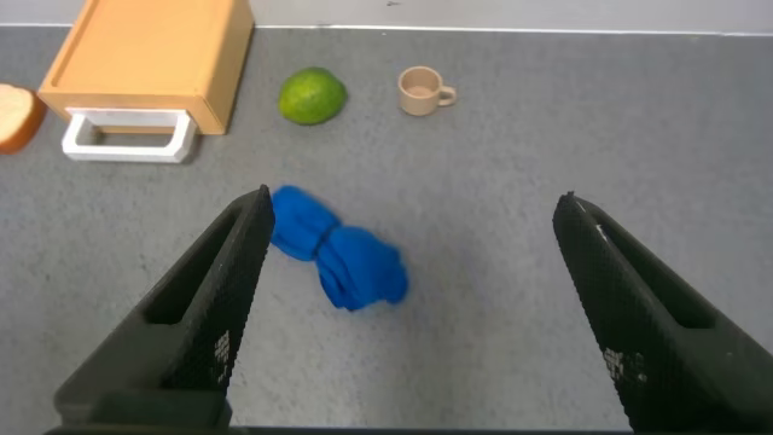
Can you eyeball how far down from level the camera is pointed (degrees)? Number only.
65
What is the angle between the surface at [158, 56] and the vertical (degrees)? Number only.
89
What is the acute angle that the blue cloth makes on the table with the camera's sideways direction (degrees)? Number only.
34
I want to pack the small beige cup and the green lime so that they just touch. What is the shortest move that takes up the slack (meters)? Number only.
0.066
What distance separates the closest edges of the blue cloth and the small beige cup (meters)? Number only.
0.178
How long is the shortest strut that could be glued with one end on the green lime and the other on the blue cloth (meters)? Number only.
0.109
